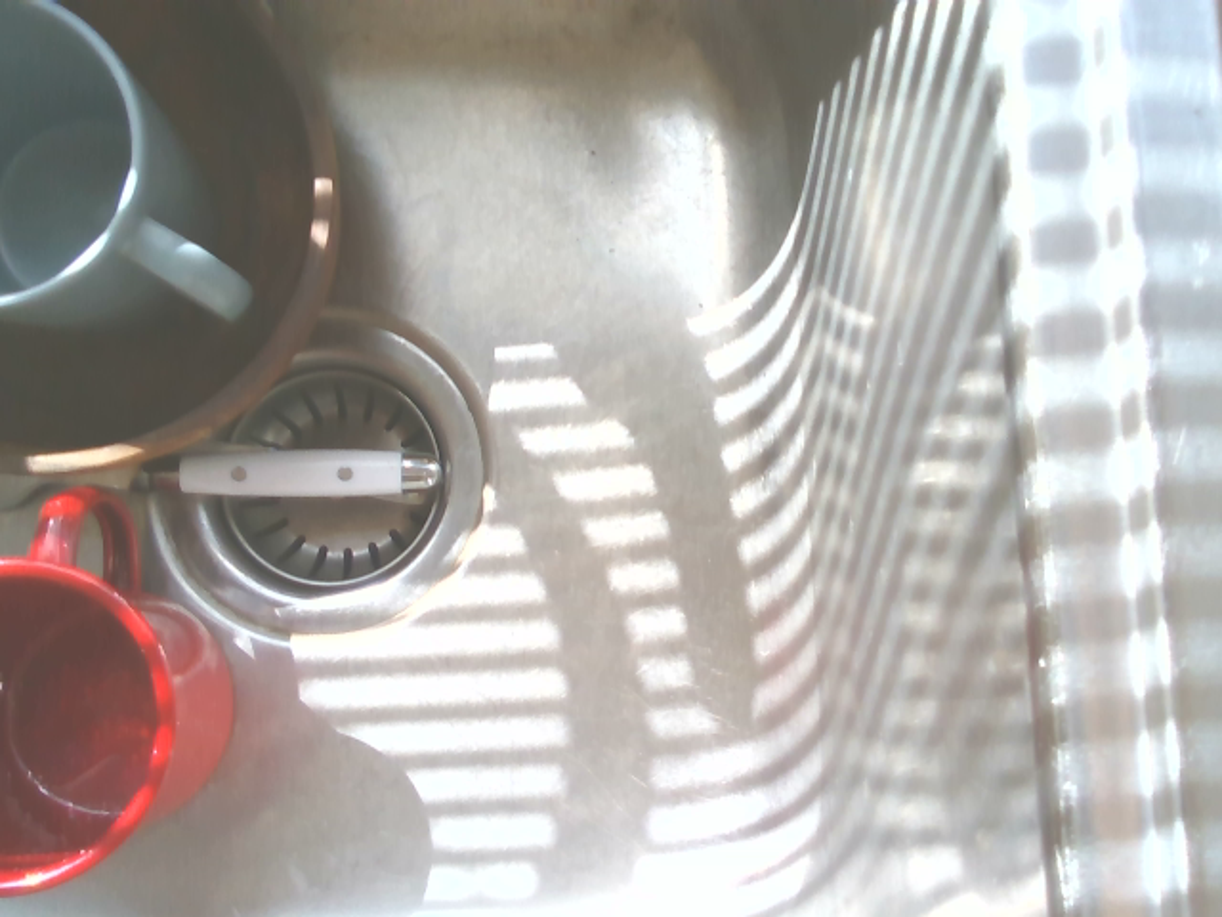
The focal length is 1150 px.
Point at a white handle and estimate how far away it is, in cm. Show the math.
Location: (289, 474)
Endpoints: (176, 471), (440, 474)
Size in the image = √((440 - 176)² + (474 - 471)²) = 264 px
Physical size ≈ 8.7 cm
Distance = focal length × physical size / size in the image = 1150 × 8.7 / 264 = 37.9 cm
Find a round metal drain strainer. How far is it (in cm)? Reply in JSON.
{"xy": [337, 554], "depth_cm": 42.3}
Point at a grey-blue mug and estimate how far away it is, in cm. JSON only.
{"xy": [144, 241], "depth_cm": 31.7}
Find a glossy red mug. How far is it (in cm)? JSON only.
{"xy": [191, 707], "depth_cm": 33.9}
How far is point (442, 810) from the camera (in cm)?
38.7
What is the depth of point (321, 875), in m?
0.385
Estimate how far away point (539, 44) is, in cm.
40.2
